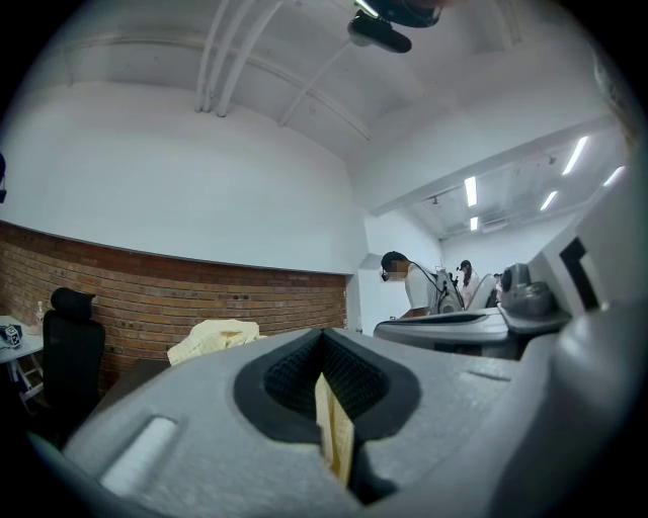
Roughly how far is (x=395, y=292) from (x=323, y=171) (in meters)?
2.089

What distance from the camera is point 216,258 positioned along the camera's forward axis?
86.2 cm

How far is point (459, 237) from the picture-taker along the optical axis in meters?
4.832

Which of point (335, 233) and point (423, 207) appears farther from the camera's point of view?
point (423, 207)

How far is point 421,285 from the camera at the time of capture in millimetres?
944

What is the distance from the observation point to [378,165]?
1646mm

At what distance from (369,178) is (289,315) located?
5.861ft

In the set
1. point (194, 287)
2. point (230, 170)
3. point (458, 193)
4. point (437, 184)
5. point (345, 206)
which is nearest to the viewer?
point (194, 287)

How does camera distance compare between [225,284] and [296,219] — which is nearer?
[225,284]

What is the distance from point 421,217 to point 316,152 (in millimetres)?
3570

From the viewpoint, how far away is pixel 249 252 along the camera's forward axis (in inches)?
39.92

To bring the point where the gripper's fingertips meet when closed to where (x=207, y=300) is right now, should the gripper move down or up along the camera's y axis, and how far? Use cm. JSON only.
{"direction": "down", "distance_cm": 26.2}

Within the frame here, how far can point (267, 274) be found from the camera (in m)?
1.198

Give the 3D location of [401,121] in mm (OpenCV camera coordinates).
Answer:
(945, -1635, 1381)

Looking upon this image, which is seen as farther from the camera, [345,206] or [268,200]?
[345,206]

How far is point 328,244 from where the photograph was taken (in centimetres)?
151.6

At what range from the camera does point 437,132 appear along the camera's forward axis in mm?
1073

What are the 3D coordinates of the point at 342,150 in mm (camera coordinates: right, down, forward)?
(265, -1491, 1896)

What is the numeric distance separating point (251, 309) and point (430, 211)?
456.2 cm

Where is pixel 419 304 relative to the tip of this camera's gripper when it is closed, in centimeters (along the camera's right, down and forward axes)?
(65.9, 28.7, 82.4)

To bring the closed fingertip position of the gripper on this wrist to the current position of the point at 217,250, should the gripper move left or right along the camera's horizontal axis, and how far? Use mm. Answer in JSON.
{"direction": "left", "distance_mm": 704}

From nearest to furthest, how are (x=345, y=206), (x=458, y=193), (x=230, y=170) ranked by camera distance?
(x=230, y=170) → (x=345, y=206) → (x=458, y=193)

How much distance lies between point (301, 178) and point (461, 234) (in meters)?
6.533

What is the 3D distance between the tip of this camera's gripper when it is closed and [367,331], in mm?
1666

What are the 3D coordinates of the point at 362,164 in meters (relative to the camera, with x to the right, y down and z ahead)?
(0.522, -1.223, 1.831)

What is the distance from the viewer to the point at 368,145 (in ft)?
5.807

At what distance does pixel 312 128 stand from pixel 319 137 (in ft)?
0.493
